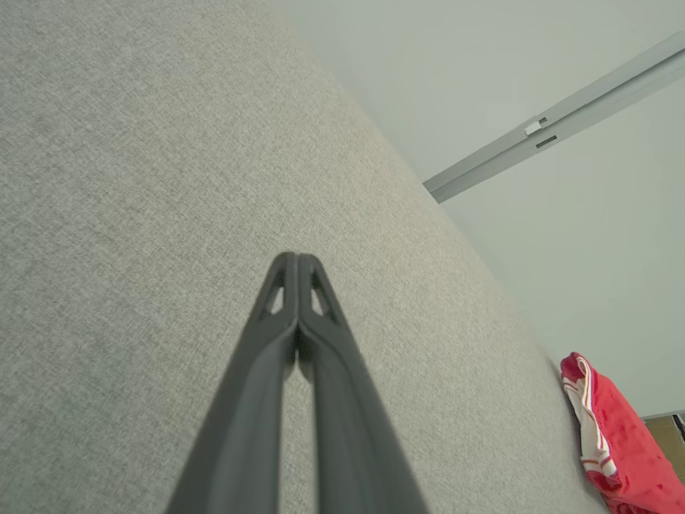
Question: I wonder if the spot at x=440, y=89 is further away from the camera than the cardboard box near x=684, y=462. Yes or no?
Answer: no

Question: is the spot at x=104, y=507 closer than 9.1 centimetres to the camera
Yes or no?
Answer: no

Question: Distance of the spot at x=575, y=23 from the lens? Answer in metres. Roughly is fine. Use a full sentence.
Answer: The spot at x=575, y=23 appears at a camera distance of 0.60 metres.

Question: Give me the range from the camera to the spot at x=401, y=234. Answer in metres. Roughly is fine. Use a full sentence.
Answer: The depth of the spot at x=401, y=234 is 0.35 metres.

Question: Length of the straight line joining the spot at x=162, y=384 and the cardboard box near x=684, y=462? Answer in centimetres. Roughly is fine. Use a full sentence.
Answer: The segment joining the spot at x=162, y=384 and the cardboard box near x=684, y=462 has a length of 150 centimetres.

